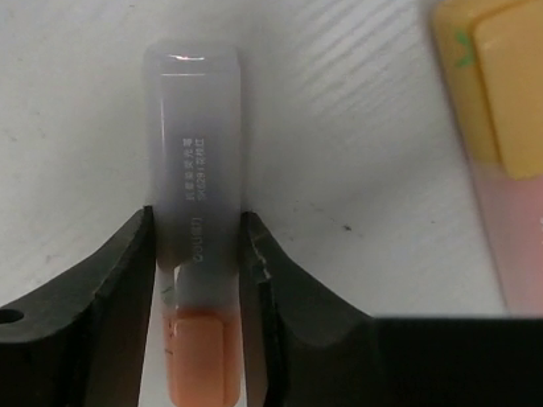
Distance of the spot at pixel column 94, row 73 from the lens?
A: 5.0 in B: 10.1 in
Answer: A
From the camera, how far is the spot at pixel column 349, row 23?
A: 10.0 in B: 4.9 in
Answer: B
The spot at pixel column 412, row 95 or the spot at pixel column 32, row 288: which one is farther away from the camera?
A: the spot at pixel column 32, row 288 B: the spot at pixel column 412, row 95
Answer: A
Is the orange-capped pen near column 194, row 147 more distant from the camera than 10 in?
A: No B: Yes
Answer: A
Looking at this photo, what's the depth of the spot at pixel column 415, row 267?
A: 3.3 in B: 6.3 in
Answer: B
